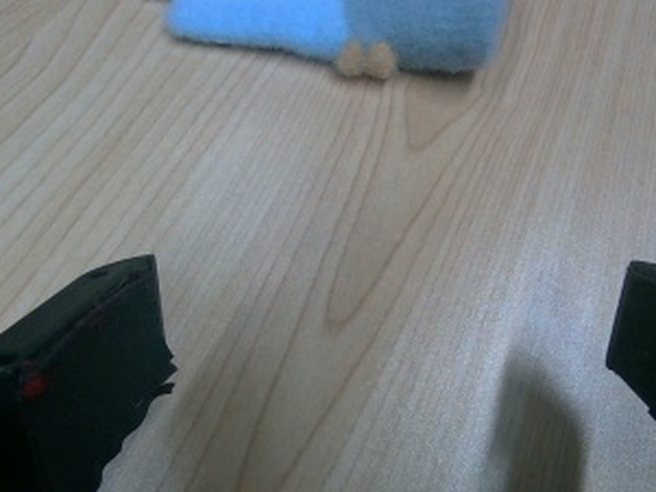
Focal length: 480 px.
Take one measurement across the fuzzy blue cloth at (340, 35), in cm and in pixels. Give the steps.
Real span ≈ 10.1 cm
Opposite edges: (177, 35), (497, 35)
Apparent span = 497 - 177 = 320 px
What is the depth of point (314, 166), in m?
0.13
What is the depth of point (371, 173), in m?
0.13
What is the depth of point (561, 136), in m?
0.14
